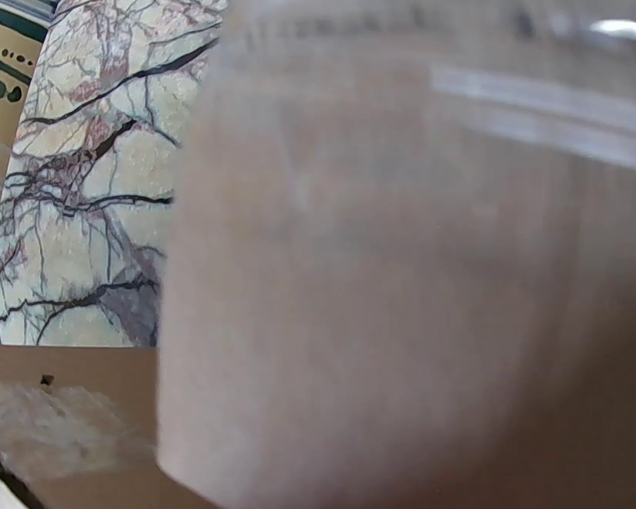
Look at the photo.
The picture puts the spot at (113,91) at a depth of 379mm.
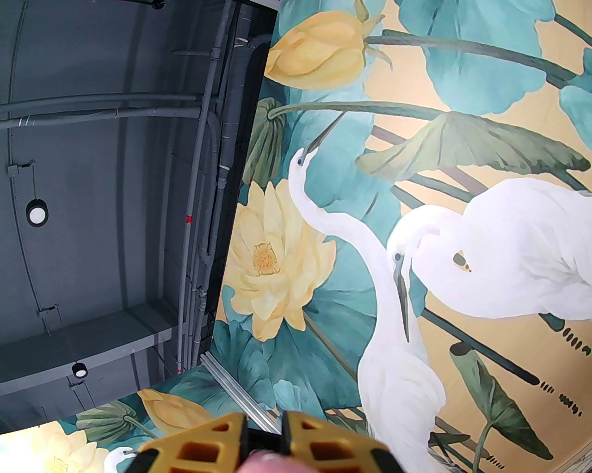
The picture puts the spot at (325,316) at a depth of 571mm.
